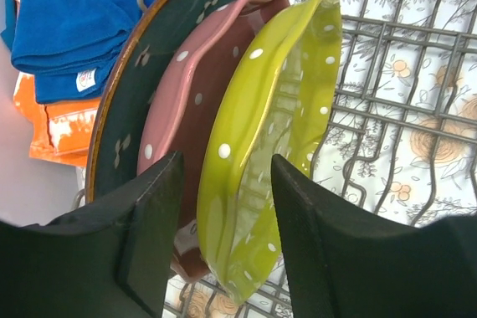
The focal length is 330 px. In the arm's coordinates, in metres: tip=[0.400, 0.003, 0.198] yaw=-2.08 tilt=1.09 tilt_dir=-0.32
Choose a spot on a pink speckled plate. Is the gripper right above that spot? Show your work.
Pink speckled plate: at (196, 79)
Going straight down, the gripper lands at: (224, 159)
Offset right in the image: about -0.009 m
Offset up in the image: about 0.035 m
Image right, in the arm's axes = (cos(yaw), sin(yaw)) = (cos(-2.08), sin(-2.08)) = (-0.487, -0.873)
Image up, in the arm's axes = (-sin(yaw), cos(yaw)) = (0.873, -0.487)
Move = offset right * image right + offset up * image up = -0.009 * (-0.487, -0.873) + 0.035 * (0.873, -0.487) = (0.035, -0.009) m
Target = tip + move = (0.400, 0.003) + (0.035, -0.009) = (0.435, -0.006) m
Distance to move = sqrt(0.035^2 + (-0.009)^2) = 0.036 m
Lined up (within 0.02 m)? 0.036 >= 0.02, so no
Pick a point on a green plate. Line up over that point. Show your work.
Green plate: at (300, 66)
Going straight down, the gripper lands at: (224, 159)
Offset right in the image: about 0.023 m
Offset up in the image: about 0.074 m
Image right, in the arm's axes = (cos(yaw), sin(yaw)) = (cos(-2.08), sin(-2.08)) = (-0.487, -0.873)
Image up, in the arm's axes = (-sin(yaw), cos(yaw)) = (0.873, -0.487)
Move = offset right * image right + offset up * image up = 0.023 * (-0.487, -0.873) + 0.074 * (0.873, -0.487) = (0.053, -0.056) m
Target = tip + move = (0.400, 0.003) + (0.053, -0.056) = (0.453, -0.053) m
Distance to move = sqrt(0.053^2 + (-0.056)^2) = 0.077 m
Lined up to begin with (within 0.02 m)? 0.077 >= 0.02, so no
